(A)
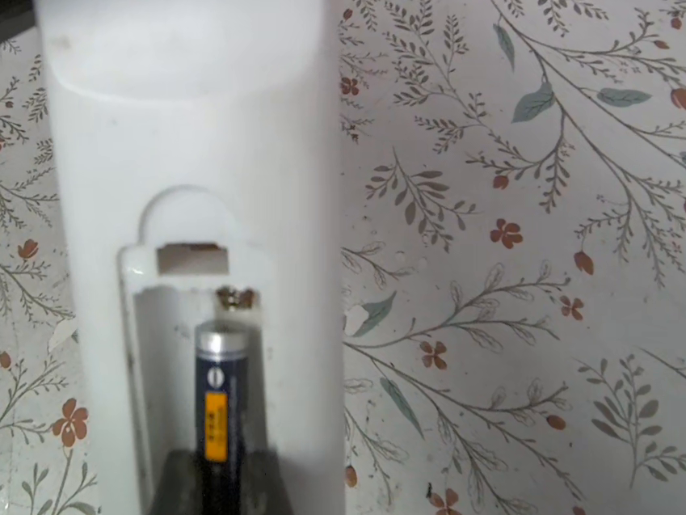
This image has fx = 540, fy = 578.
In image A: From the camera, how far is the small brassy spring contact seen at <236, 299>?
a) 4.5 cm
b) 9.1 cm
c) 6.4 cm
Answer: b) 9.1 cm
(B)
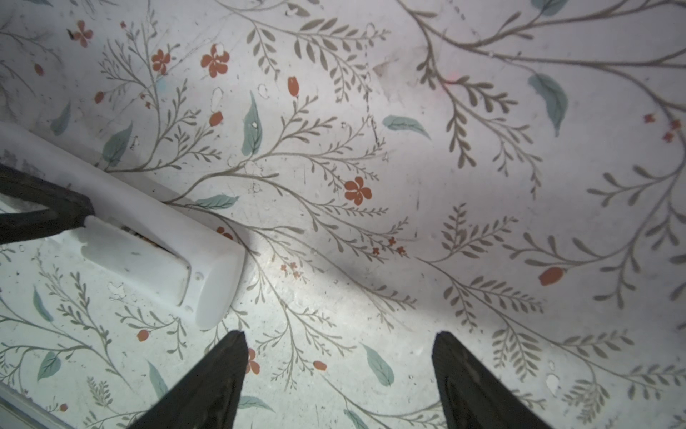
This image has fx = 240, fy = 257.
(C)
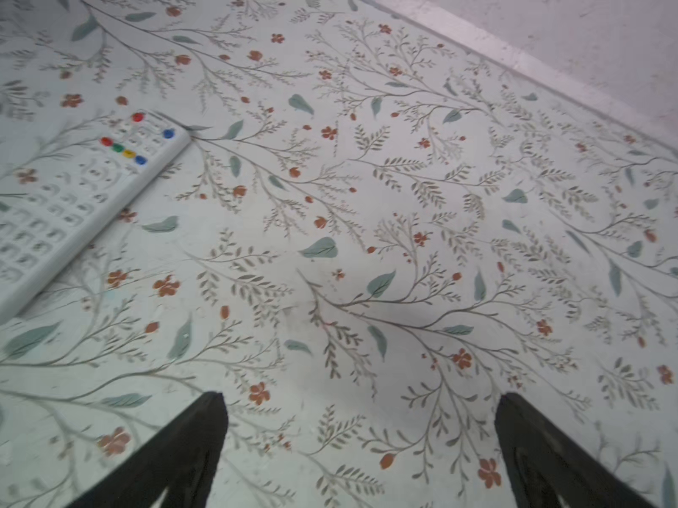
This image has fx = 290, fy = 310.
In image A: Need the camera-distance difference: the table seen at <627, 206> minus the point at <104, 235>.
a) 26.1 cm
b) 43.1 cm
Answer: a) 26.1 cm
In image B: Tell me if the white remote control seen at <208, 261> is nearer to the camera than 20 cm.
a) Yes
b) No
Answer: a) Yes
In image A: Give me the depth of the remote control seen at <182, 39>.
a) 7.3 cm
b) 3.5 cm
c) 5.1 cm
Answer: a) 7.3 cm
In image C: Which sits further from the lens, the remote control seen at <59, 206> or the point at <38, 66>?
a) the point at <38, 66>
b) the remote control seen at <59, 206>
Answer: a) the point at <38, 66>
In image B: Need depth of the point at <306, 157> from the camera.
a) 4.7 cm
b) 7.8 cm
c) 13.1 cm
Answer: c) 13.1 cm
